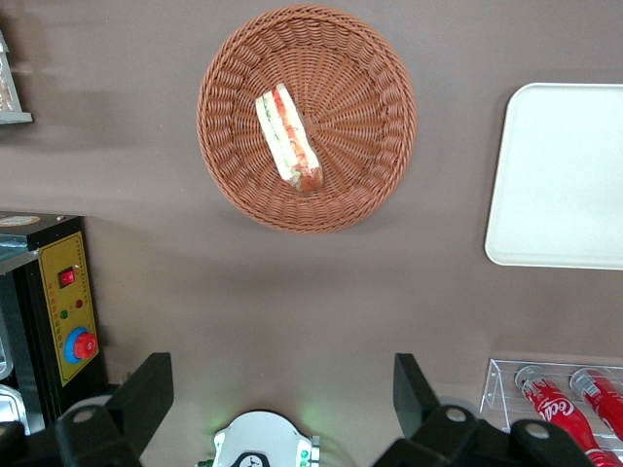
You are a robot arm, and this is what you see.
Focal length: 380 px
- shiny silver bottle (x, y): Not in frame
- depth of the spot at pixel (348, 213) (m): 0.548
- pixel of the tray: (564, 174)
